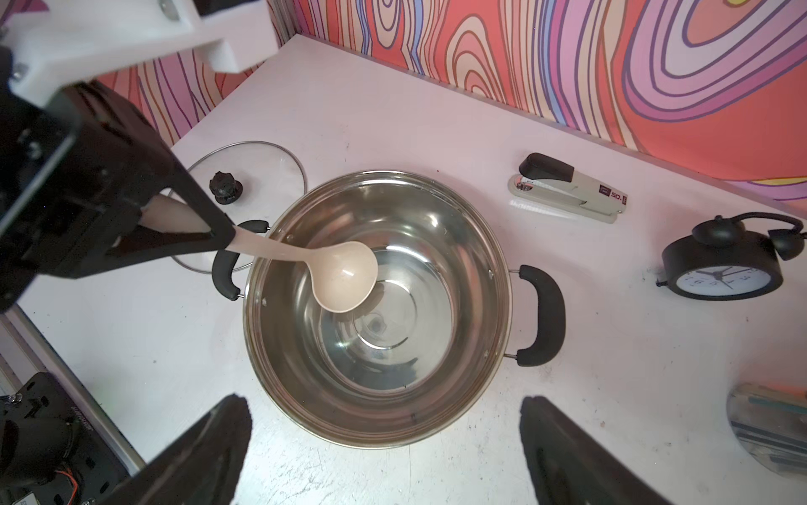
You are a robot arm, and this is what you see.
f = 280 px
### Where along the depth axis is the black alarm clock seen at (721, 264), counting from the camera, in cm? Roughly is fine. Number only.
30

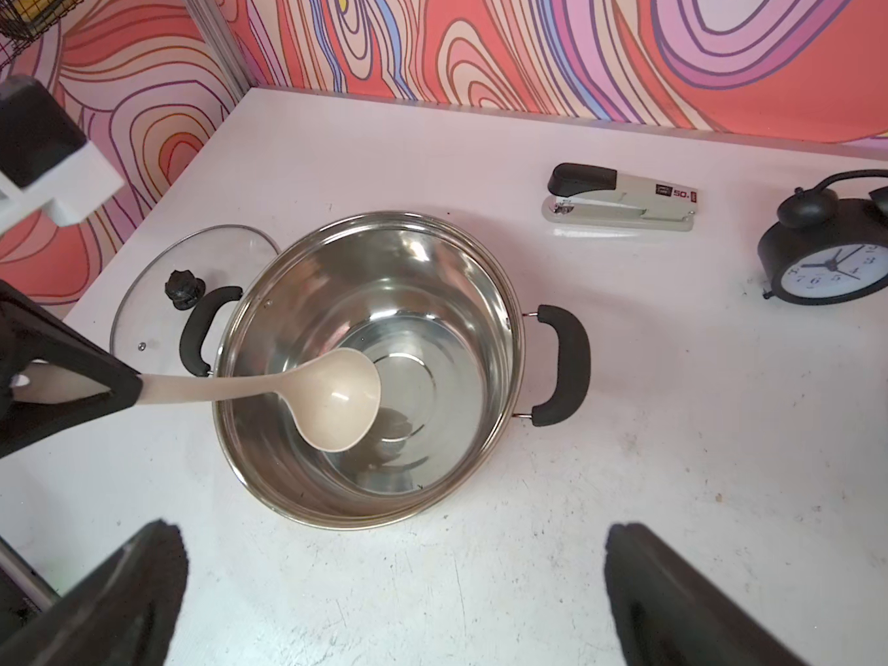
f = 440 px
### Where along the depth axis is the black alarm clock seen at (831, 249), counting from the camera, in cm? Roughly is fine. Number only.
35

